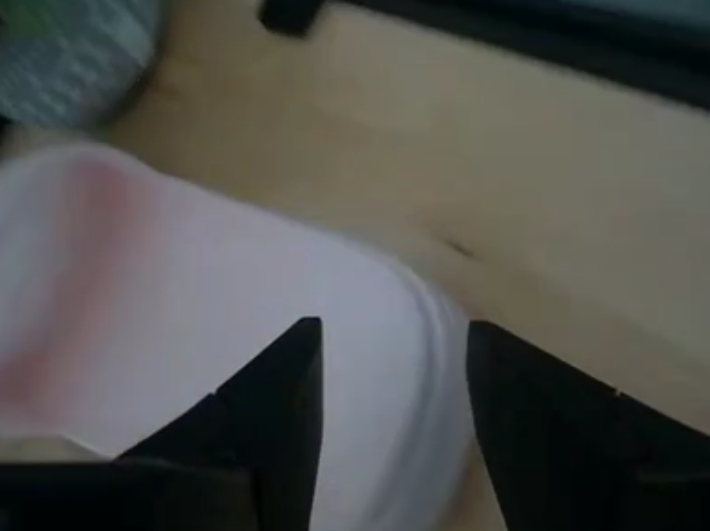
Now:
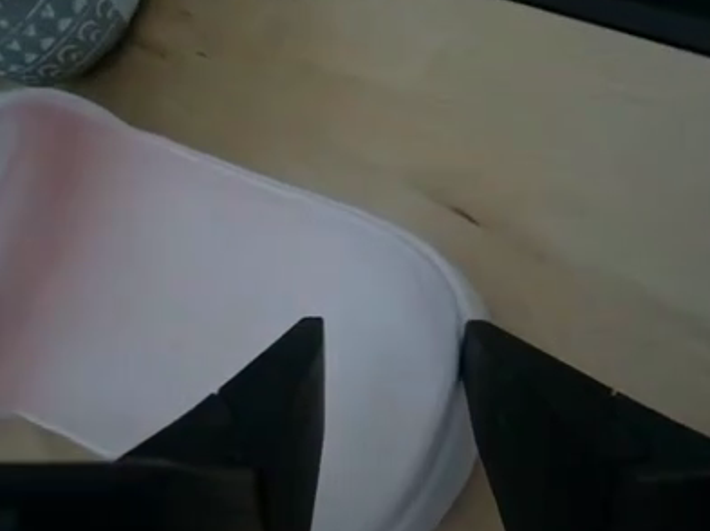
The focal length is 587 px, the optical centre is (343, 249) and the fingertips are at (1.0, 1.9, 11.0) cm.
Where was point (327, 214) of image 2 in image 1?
[335, 250]
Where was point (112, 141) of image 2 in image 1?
[138, 188]
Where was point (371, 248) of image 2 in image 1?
[374, 281]
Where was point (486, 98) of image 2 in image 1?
[481, 141]
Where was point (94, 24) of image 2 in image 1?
[116, 75]
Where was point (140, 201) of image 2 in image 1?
[163, 242]
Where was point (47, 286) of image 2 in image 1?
[83, 321]
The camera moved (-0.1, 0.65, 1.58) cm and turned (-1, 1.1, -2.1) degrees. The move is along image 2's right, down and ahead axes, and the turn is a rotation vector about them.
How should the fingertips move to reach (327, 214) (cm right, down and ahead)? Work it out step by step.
Match in image 1: (335, 250)
Lens distortion: small
Corrected for the turn = (335, 250) rotated by (1, -1.1, 2.1) degrees = (324, 239)
Disparity in y = 239 - 214 = 25 px
Pixels from centre = 239 - 249 = -10 px
Depth = (focal length * move down - pixels from centre * move ahead) / disparity = (587 * 0.65 - (-10) * 1.58) / 25 = (381.55 - (-15.8)) / 25 = 397.35 / 25 = 15.9 cm
Right of the camera = (x - centre x) * depth / focal length = (327 - 343) * 15.9 / 587 = -0.4 cm
Down from the camera = (y - centre y) * depth / focal length = (214 - 249) * 15.9 / 587 = -0.9 cm
From the fingertips = (right, down, depth) - fingertips = (-0.4, -0.9, 15.9) - (1.0, 1.9, 11.0) = (-1.4, -2.8, 4.9) cm
Is that point where the fingertips would close? no
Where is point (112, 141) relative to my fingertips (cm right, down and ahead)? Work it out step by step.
Match in image 1: (138, 188)
Lens distortion: small
Corrected for the turn = (138, 188) rotated by (1, -1.1, 2.1) degrees = (127, 169)
Disparity in y = 169 - 141 = 28 px
Pixels from centre = 169 - 249 = -80 px
Depth = (focal length * move down - pixels from centre * move ahead) / disparity = (587 * 0.65 - (-80) * 1.58) / 28 = (381.55 - (-126.4)) / 28 = 507.95 / 28 = 18.1 cm
Right of the camera = (x - centre x) * depth / focal length = (112 - 343) * 18.1 / 587 = -7.1 cm
Down from the camera = (y - centre y) * depth / focal length = (141 - 249) * 18.1 / 587 = -3.3 cm
From the fingertips = (right, down, depth) - fingertips = (-7.1, -3.3, 18.1) - (1.0, 1.9, 11.0) = (-8.1, -5.2, 7.1) cm
Is that point where the fingertips would close? no
